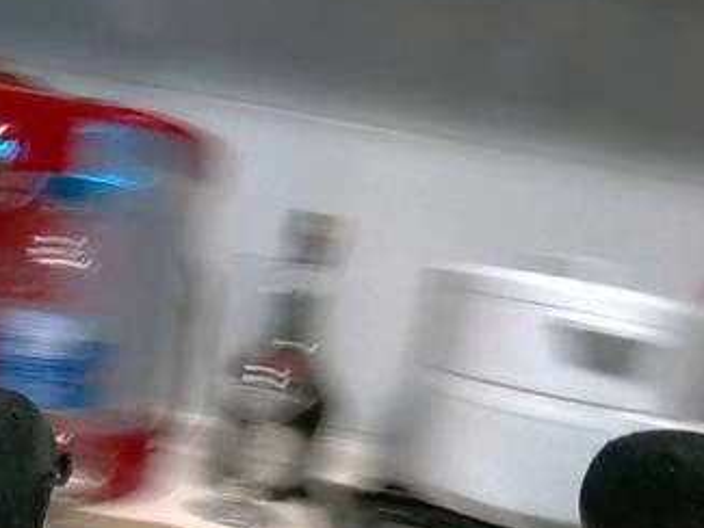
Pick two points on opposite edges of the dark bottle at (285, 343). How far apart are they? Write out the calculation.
True span ≈ 22.9 cm
Opposite edges: (256, 491), (312, 213)
Span in pixels = √((312 - 256)² + (491 - 213)²) = 284 px
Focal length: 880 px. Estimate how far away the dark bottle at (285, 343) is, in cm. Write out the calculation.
Distance from the camera = focal length × true span / span in pixels = 880 × 22.9 / 284 = 71.0 cm
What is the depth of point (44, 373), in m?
0.416
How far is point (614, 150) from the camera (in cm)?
80.4
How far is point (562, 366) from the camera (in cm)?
55.7
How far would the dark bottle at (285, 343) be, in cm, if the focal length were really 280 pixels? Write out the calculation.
Distance from the camera = focal length × true span / span in pixels = 280 × 22.9 / 284 = 22.6 cm
